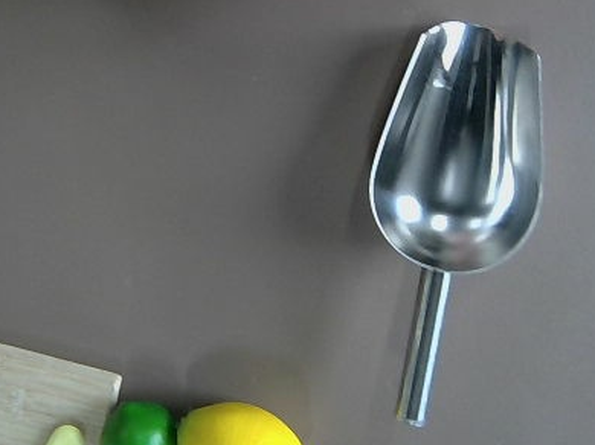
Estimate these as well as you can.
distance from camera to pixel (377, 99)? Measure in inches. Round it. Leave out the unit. 17
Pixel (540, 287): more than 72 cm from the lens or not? no
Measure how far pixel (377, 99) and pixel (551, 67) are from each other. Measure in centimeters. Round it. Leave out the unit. 11
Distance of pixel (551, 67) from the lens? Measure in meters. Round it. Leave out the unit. 0.44
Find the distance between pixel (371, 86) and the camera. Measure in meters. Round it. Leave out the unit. 0.44
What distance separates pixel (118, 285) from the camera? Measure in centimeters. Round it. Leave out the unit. 47
